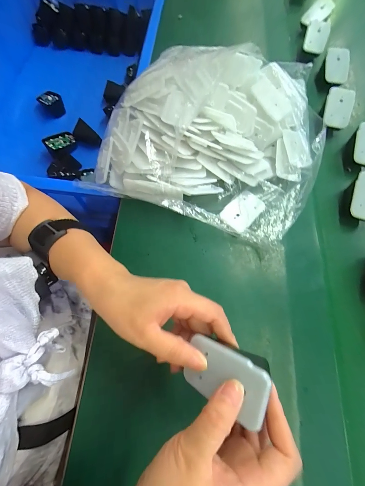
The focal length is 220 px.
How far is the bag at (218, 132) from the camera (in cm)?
33.2
